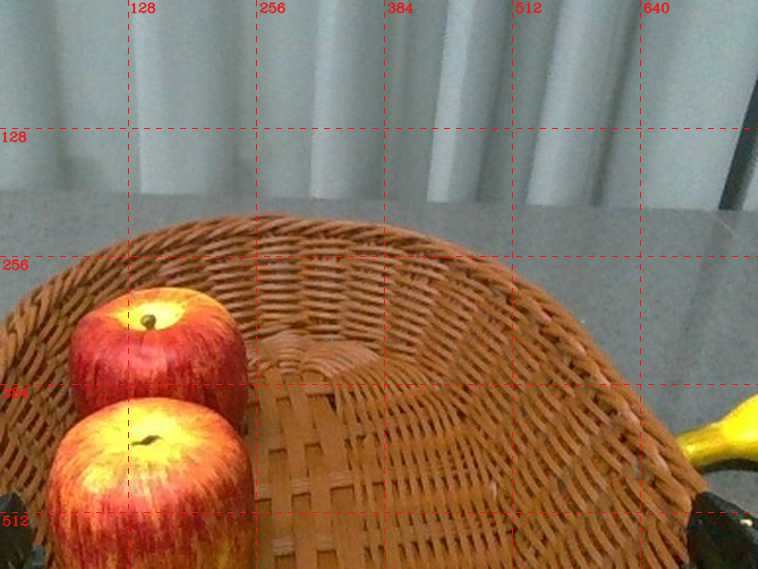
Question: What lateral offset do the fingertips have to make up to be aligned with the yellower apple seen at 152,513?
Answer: Left by 44 mm

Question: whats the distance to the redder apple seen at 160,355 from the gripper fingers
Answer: 193 mm

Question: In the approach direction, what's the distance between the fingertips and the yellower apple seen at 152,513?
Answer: 93 mm

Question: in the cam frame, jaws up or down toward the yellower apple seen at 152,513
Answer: Down

